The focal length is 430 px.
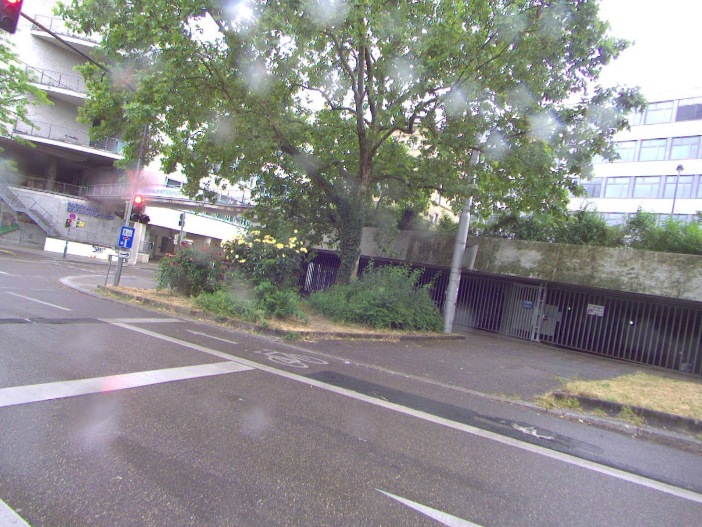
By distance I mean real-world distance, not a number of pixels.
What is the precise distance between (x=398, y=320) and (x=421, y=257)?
9.03m

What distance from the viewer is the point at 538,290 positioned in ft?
61.7

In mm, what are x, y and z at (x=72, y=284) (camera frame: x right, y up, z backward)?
(-9395, -704, -14506)

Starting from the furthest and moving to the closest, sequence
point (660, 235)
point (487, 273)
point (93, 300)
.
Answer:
point (487, 273)
point (660, 235)
point (93, 300)

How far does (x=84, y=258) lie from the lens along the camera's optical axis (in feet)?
112

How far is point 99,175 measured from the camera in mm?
43454

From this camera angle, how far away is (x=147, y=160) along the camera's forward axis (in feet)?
53.7

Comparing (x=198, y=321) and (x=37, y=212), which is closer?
(x=198, y=321)

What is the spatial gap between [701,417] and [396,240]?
16881mm

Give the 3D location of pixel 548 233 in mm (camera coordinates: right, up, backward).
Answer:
(8463, 1222, -18638)

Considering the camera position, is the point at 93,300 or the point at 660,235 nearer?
the point at 93,300

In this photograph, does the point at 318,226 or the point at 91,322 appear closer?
the point at 91,322

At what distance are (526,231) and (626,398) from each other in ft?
42.1

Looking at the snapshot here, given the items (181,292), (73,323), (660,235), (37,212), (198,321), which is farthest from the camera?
(37,212)

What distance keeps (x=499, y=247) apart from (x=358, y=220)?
700 centimetres

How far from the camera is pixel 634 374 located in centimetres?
1181

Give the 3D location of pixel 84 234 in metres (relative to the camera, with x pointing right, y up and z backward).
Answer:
(-23.34, 2.40, -37.85)

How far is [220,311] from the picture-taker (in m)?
10.8

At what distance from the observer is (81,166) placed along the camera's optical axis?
43355mm

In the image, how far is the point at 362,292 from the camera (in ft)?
48.2

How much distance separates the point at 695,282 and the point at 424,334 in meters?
9.57

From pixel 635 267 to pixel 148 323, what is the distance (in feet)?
53.2

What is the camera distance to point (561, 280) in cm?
1726
